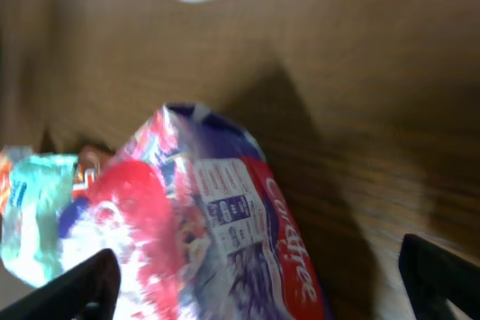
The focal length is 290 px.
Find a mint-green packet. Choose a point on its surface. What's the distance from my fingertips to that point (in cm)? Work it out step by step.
Where the fingertips would meet: pixel (249, 268), depth ≈ 9.5 cm
Mint-green packet: pixel (41, 175), depth ≈ 22.3 cm
Ahead = object depth − fingertip depth = 22.3 − 9.5 = 12.8 cm
Right of the fingertips ≈ -16.0 cm
Down from the fingertips ≈ -2.4 cm
Total distance = √(ahead² + right² + down²) = √(12.8² + (-16.0)² + (-2.4)²) = 20.6 cm
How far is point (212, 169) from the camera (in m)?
0.111
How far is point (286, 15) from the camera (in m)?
0.147
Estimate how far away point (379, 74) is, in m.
0.120
